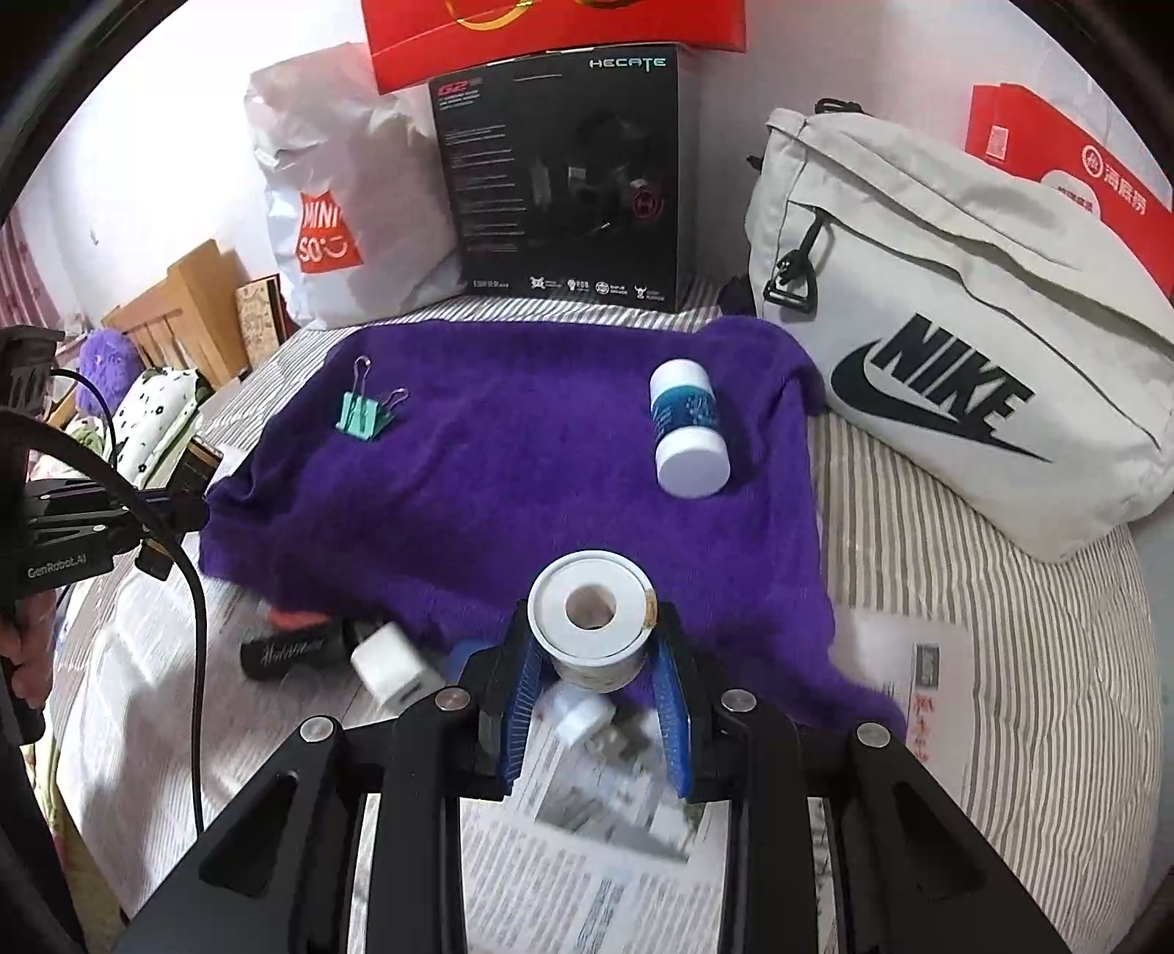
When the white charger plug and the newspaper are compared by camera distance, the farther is the white charger plug.
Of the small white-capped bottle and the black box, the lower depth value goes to the small white-capped bottle.
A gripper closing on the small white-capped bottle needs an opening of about 3.3 cm.
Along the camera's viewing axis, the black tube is 16.9 cm out.
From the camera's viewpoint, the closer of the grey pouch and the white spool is the white spool.
